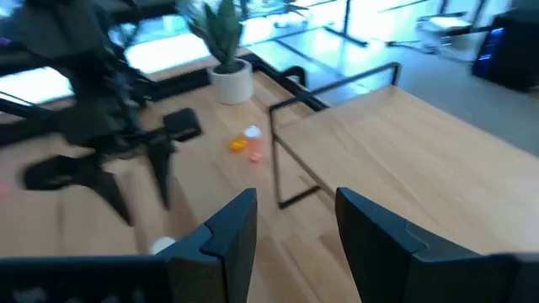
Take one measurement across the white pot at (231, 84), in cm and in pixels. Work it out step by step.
Actual span ~ 9.4 cm
Edge pixels: (213, 89), (251, 77)
Apparent span = sqrt((251 - 213)**2 + (89 - 77)**2) = 40 px
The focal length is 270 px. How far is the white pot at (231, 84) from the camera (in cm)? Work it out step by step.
Distance = focal length * actual span / apparent span = 270 * 9.4 / 40 = 63.5 cm
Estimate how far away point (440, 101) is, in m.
2.162
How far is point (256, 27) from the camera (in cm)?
360.7
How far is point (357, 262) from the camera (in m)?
0.085
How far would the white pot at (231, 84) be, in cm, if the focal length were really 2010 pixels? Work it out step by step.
Distance = focal length * actual span / apparent span = 2010 * 9.4 / 40 = 472.4 cm
